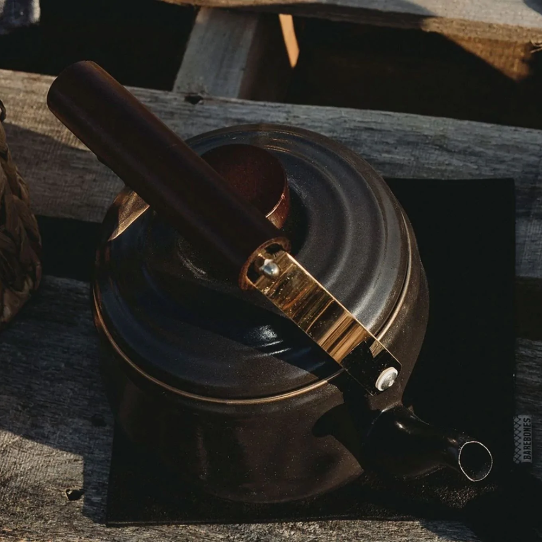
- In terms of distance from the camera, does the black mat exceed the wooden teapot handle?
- yes
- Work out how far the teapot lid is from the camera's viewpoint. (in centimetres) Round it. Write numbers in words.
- fifty-six centimetres
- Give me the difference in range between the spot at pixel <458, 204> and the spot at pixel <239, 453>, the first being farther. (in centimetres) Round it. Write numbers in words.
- sixteen centimetres
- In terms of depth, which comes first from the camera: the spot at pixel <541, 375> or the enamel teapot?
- the enamel teapot
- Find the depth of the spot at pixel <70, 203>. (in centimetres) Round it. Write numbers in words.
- seventy-seven centimetres
